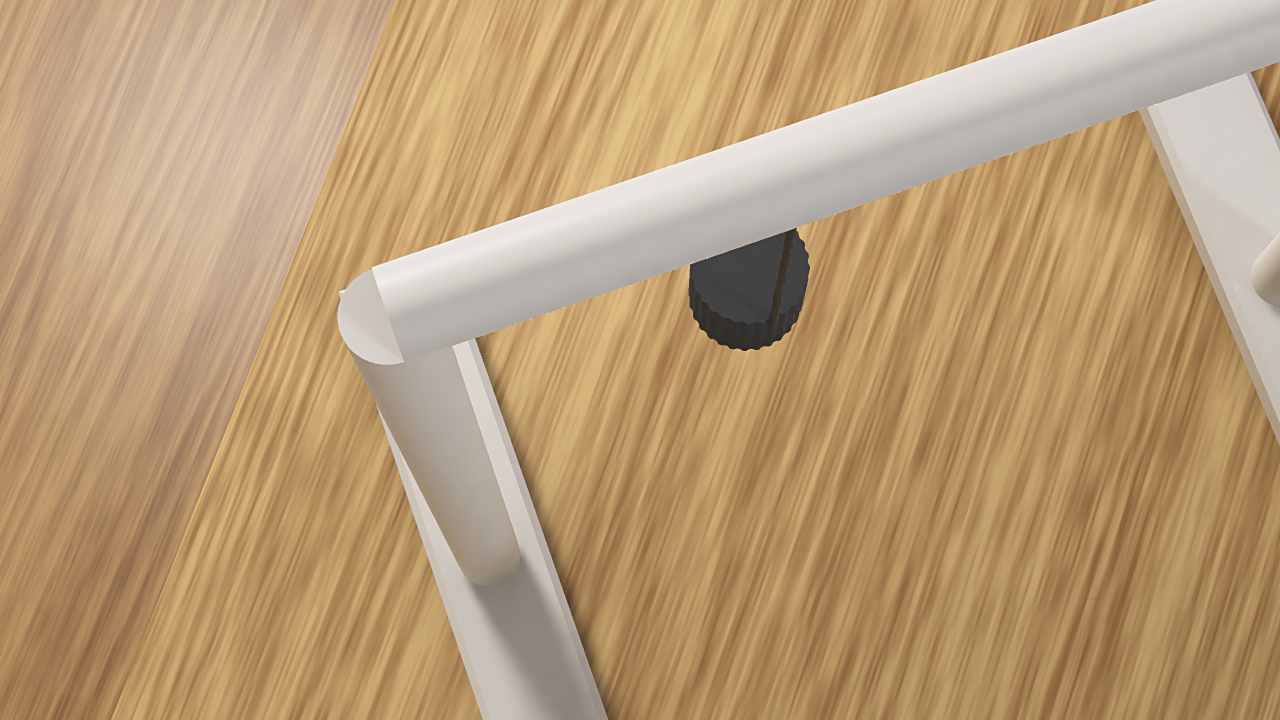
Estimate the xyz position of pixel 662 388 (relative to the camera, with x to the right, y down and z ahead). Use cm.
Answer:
(0.6, 0.8, 66.6)

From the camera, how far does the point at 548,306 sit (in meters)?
0.396

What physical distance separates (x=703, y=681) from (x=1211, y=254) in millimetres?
175

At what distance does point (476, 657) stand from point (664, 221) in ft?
0.876

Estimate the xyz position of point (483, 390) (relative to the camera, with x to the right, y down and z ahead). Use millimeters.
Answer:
(-41, 8, 654)

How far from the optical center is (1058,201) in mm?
677

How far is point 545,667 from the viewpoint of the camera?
2.090 feet

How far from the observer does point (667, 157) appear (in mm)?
680

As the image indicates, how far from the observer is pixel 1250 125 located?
2.195ft

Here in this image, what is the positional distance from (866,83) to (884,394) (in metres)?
0.087

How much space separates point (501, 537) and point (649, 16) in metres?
0.174

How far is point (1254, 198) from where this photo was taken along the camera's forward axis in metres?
0.664

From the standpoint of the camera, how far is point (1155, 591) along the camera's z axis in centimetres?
65.3

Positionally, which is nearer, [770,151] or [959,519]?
[770,151]

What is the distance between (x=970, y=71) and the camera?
400 millimetres

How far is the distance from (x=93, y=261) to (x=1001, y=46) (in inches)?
39.42

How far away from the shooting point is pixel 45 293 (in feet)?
5.182

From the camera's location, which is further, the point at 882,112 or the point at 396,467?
the point at 396,467

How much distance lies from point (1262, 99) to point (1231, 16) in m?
0.282

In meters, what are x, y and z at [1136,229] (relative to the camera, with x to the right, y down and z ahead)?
(0.134, -0.035, 0.675)
